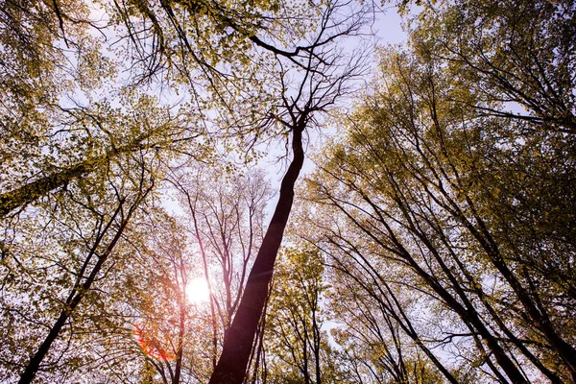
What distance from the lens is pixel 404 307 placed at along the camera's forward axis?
510 inches

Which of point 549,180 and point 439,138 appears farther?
point 439,138

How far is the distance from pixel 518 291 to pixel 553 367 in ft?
10.0

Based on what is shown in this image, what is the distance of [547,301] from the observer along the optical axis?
5.08m

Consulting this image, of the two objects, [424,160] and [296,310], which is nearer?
[424,160]

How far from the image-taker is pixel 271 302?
11086 mm

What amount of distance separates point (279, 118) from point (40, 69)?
8570 mm

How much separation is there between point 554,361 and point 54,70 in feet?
59.4

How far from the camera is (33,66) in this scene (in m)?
7.66

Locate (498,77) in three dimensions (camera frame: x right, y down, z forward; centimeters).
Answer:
(687, -374, 783)

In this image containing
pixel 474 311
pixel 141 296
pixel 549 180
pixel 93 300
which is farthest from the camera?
pixel 141 296

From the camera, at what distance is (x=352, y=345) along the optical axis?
14.0 m

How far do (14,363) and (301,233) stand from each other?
35.9ft

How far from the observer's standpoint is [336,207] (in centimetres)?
1236

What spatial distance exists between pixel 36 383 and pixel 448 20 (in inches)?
723

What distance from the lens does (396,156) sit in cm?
917

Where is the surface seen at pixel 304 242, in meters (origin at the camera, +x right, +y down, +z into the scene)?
(0.87, 2.61, 12.45)

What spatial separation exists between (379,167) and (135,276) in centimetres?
1092

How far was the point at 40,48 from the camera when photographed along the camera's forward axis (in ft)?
26.3

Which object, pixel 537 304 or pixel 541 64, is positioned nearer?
pixel 537 304

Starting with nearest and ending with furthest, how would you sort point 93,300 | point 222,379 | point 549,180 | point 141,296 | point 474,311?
point 222,379
point 549,180
point 474,311
point 93,300
point 141,296

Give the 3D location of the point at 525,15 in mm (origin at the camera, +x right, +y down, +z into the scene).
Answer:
(7150, -5301, 7227)

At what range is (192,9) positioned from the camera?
13.6 feet
